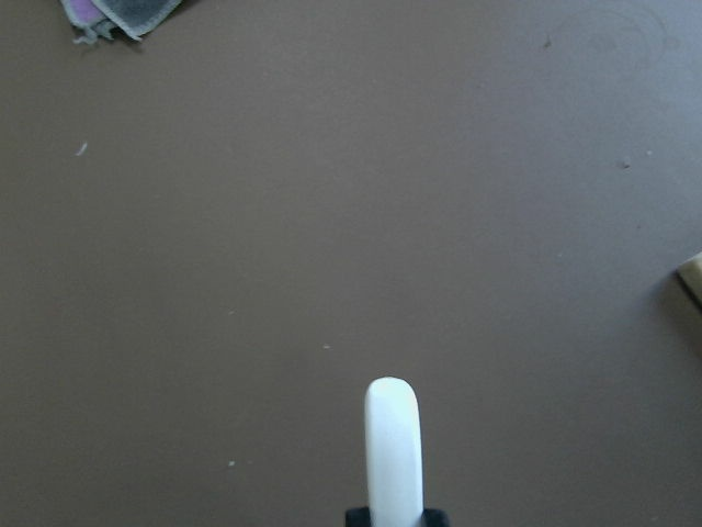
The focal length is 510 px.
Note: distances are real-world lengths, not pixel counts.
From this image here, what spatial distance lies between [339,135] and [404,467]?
219 mm

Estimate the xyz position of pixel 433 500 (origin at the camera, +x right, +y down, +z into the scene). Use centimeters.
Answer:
(4.0, 11.7, 24.8)

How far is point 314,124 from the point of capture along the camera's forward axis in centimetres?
31.4

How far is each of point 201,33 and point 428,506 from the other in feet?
1.045

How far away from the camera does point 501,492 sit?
9.77 inches

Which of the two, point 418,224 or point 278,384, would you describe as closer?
point 278,384

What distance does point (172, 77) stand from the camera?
1.079 ft

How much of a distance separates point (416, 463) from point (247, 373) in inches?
5.83

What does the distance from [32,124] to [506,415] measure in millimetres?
334

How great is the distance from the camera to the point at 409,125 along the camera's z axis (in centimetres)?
31.1

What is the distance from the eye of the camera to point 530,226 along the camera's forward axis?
28.9 cm

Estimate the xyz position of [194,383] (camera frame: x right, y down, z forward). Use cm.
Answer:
(-8.4, 6.5, 27.0)

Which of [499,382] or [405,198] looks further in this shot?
[405,198]

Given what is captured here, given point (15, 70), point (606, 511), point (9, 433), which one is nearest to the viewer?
point (606, 511)

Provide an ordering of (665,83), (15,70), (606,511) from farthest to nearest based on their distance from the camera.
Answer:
(15,70), (665,83), (606,511)

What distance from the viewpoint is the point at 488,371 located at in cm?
26.6

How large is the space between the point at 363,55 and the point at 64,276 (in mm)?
227

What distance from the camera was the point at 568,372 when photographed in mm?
264

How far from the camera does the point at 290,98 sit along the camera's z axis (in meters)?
0.321

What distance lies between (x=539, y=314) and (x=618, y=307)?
0.042 meters

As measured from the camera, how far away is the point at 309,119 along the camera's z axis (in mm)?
316

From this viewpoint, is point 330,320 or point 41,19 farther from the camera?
point 41,19

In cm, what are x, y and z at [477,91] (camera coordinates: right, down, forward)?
(7.8, -10.6, 31.7)
